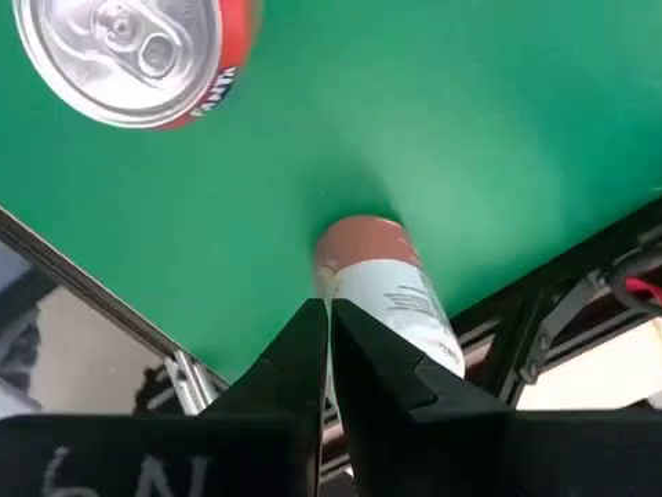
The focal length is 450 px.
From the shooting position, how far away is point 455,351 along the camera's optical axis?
19.7cm

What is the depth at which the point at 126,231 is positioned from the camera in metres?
0.280

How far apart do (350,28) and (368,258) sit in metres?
0.118

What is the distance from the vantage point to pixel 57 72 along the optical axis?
0.116 meters

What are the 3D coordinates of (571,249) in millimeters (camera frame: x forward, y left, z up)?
(310, -159, 0)

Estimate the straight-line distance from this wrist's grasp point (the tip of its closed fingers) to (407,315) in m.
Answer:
0.093

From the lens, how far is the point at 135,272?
0.297 m

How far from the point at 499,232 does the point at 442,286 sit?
53 millimetres

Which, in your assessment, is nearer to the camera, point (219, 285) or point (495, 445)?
point (495, 445)

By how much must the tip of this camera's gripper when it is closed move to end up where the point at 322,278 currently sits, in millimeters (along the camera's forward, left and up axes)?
(142, 6, 1)

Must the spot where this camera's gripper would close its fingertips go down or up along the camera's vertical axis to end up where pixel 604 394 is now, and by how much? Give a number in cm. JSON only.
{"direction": "down", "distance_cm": 10.1}

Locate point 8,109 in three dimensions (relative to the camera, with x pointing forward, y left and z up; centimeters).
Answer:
(23.4, 18.1, 7.8)

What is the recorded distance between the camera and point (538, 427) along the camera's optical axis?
0.121 feet

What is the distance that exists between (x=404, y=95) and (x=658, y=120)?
14.7 centimetres

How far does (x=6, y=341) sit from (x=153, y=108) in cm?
68.2

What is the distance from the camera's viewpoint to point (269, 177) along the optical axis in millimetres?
268

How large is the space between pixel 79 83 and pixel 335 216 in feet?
0.605

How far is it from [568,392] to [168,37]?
1.288 ft

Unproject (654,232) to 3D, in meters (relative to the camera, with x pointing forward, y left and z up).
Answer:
(0.287, -0.195, 0.010)

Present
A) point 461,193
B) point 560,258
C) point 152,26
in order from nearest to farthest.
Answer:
point 152,26
point 461,193
point 560,258

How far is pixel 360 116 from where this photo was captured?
0.253m

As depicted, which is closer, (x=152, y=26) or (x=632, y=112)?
(x=152, y=26)

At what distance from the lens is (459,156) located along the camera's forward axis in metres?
0.270

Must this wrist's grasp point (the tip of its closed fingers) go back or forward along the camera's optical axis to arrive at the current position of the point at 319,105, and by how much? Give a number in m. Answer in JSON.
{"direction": "forward", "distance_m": 0.138}

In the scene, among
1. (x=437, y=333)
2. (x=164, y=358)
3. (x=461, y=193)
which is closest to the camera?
(x=437, y=333)

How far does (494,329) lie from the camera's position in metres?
0.317

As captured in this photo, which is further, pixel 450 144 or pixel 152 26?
pixel 450 144
